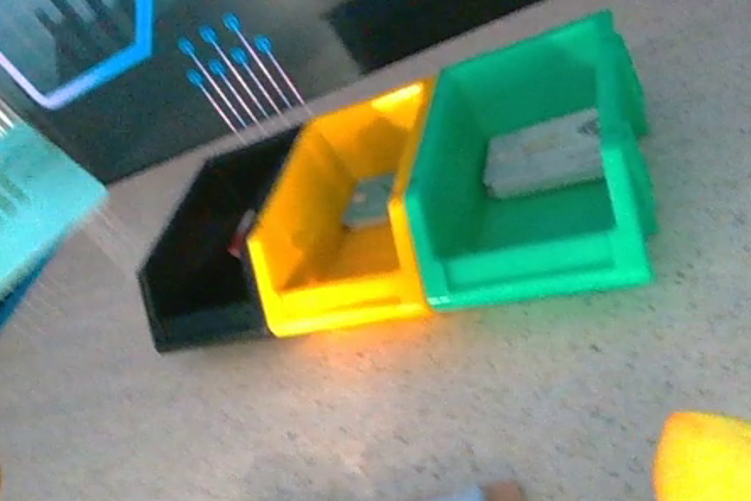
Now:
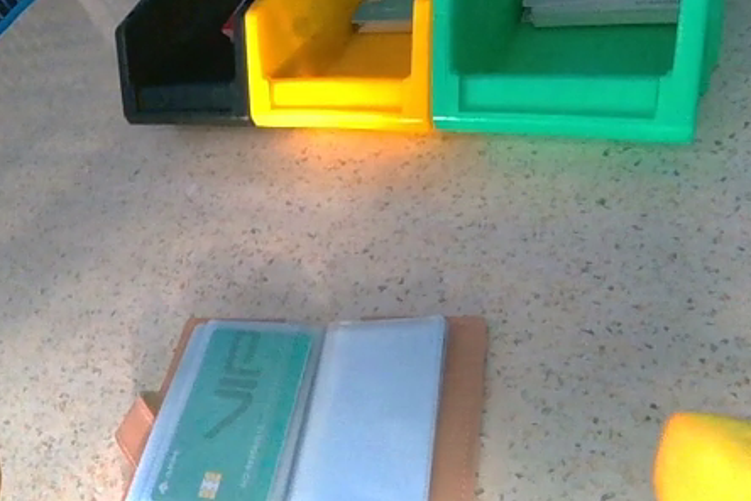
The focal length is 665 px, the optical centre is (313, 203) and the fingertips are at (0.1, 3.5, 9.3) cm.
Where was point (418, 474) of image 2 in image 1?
out of view
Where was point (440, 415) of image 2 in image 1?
out of view
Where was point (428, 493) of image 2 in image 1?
out of view
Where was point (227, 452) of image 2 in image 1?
out of view
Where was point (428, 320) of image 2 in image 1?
[467, 492]
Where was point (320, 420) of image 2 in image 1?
out of view
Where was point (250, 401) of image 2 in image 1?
out of view
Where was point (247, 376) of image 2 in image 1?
out of view
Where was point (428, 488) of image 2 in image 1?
out of view
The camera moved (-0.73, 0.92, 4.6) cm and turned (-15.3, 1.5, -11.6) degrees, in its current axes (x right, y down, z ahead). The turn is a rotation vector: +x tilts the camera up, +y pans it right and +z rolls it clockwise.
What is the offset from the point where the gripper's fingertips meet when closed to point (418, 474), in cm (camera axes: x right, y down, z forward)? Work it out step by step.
Match in image 1: out of view, so can't triangulate
Estimated depth ≈ 25.0 cm
Right of the camera = (x - centre x) × depth / focal length = (418 - 313) × 25.0 / 665 = 3.9 cm
Down from the camera = (y - centre y) × depth / focal length = (474 - 203) × 25.0 / 665 = 10.2 cm
From the fingertips = (right, down, depth) - fingertips = (3.9, 10.2, 25.0) - (0.1, 3.5, 9.3) = (3.8, 6.7, 15.7) cm
Is that point where the fingertips would close? no
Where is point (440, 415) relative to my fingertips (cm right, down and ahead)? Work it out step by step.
Match in image 1: out of view, so can't triangulate
Estimated depth ≈ 26.5 cm
Right of the camera = (x - centre x) × depth / focal length = (440 - 313) × 26.5 / 665 = 5.1 cm
Down from the camera = (y - centre y) × depth / focal length = (415 - 203) × 26.5 / 665 = 8.4 cm
From the fingertips = (right, down, depth) - fingertips = (5.1, 8.4, 26.5) - (0.1, 3.5, 9.3) = (5.0, 4.9, 17.2) cm
Is that point where the fingertips would close? no
